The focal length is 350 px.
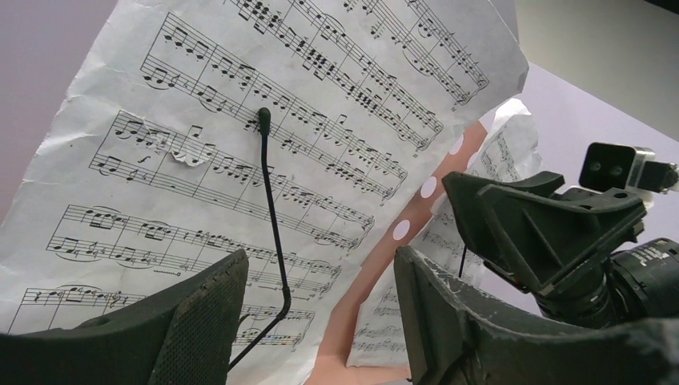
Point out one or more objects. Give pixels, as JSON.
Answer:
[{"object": "black wire holder", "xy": [272, 208]}]

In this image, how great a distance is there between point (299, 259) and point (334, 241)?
0.028 m

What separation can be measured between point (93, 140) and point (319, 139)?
0.349 feet

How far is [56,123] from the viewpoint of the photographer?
0.124 metres

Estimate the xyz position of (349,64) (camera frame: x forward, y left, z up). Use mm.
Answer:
(185, -3, 71)

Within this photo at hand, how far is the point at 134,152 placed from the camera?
0.144m

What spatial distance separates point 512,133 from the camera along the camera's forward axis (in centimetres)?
31.9

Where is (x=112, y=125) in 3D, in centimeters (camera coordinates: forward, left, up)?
(13.4, 9.2, 2.8)

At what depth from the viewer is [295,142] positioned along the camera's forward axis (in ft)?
0.619

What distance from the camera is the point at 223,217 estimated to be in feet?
0.603

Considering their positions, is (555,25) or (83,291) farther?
(555,25)

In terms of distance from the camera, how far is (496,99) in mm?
240

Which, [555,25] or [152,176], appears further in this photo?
[555,25]

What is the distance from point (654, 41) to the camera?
1.788 meters

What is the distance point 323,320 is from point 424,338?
17.2 cm

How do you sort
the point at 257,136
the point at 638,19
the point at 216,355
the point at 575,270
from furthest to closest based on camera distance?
the point at 638,19 > the point at 575,270 > the point at 257,136 > the point at 216,355

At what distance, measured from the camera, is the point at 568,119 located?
2.263 feet

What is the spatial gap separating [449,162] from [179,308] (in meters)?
0.238
